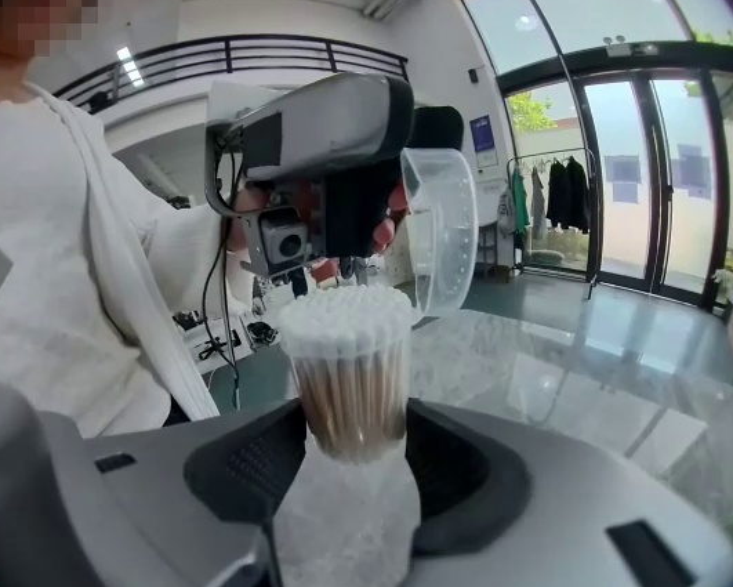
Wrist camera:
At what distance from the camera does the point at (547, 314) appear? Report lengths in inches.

61.5 inches

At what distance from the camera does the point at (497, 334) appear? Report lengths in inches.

17.3 inches

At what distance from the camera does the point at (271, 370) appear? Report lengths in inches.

67.8 inches

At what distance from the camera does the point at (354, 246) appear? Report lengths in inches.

5.9 inches

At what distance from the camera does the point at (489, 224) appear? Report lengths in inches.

96.0 inches

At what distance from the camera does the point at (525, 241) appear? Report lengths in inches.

88.6 inches

